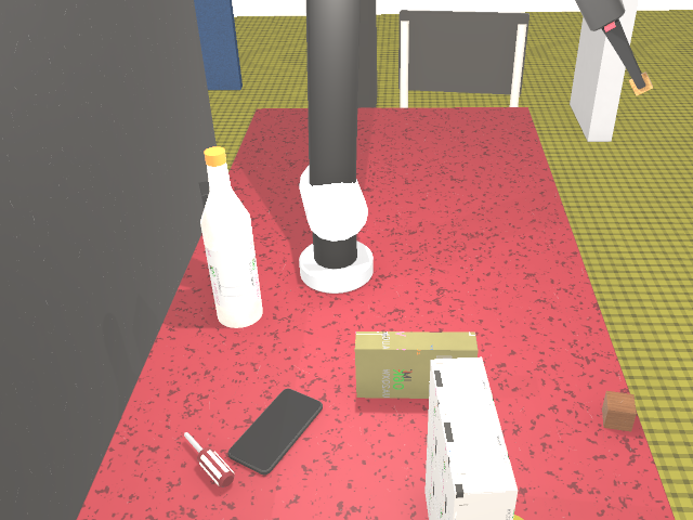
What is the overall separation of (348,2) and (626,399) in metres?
0.66

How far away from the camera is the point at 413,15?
2.31 meters

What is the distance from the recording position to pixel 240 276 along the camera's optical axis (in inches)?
43.42

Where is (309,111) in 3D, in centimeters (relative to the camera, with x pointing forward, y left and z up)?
(108.8, 5.8, 23.0)

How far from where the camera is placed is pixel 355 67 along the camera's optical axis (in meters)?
1.04

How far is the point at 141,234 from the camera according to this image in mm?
1429

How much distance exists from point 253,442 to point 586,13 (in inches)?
31.86

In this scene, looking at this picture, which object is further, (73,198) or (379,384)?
(73,198)

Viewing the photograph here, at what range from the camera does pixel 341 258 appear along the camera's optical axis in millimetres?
1213

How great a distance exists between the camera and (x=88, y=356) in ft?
3.91

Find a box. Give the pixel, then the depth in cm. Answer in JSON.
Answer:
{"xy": [466, 446], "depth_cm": 65.3}

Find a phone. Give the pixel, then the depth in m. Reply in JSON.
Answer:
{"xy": [275, 431], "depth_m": 0.962}

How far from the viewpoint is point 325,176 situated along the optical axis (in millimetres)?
1122

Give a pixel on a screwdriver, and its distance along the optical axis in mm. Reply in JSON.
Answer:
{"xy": [212, 464], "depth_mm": 902}

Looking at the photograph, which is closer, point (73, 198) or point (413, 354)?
point (413, 354)

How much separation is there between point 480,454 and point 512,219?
82.5 cm

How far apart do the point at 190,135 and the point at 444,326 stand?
36.11 inches

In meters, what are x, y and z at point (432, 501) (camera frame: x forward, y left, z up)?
(0.798, -0.098, -0.273)

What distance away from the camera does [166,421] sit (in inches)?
39.16

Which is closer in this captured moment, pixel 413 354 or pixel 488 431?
pixel 488 431
